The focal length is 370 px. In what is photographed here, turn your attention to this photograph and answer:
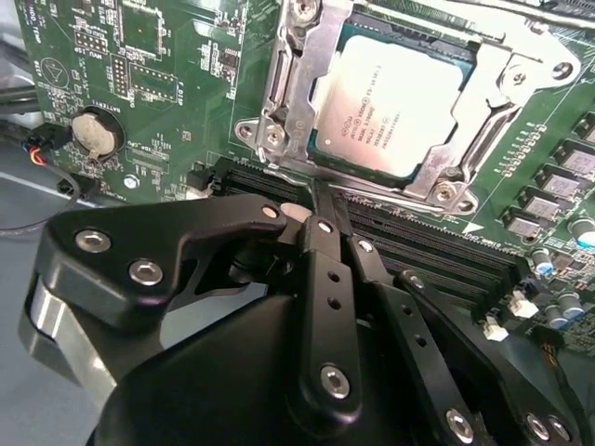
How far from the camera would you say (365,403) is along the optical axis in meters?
0.070

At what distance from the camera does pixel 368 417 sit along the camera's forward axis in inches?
2.65

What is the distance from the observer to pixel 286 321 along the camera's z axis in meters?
0.081

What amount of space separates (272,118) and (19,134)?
0.153 meters

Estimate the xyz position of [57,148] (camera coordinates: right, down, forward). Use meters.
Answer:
(-0.109, -0.033, 0.166)

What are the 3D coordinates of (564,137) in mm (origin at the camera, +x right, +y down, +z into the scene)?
(93, -29, 126)

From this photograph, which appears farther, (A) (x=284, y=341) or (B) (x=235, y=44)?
(B) (x=235, y=44)

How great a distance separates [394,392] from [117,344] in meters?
0.055

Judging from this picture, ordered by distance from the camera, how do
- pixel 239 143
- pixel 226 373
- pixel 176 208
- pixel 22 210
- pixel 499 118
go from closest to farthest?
1. pixel 226 373
2. pixel 176 208
3. pixel 499 118
4. pixel 239 143
5. pixel 22 210

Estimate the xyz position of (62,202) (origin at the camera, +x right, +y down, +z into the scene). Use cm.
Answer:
(-12.0, -1.0, 18.7)

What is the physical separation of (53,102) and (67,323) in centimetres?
13.8

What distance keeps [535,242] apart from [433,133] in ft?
0.236

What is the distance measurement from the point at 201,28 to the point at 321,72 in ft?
0.153

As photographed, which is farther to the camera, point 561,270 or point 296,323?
point 561,270

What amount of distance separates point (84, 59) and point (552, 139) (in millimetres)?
180

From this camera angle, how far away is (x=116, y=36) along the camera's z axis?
0.138m

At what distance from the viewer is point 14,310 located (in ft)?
0.465

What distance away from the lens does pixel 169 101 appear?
0.151m

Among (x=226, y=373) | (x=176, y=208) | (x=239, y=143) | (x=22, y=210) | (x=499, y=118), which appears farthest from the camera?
(x=22, y=210)

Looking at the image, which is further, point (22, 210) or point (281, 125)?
point (22, 210)

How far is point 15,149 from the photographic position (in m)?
0.203

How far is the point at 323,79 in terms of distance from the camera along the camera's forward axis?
0.125 metres

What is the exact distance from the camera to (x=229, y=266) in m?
0.107
